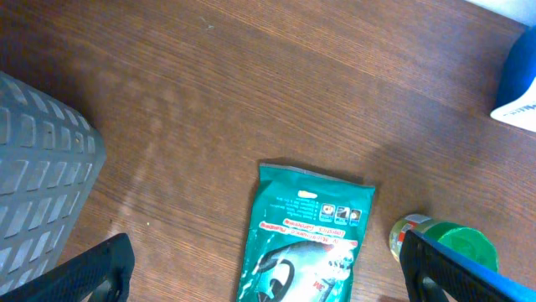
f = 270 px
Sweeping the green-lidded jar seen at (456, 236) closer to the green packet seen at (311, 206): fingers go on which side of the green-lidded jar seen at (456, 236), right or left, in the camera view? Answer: right
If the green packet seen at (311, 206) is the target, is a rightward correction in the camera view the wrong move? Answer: no
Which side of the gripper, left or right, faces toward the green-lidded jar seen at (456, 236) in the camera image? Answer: right
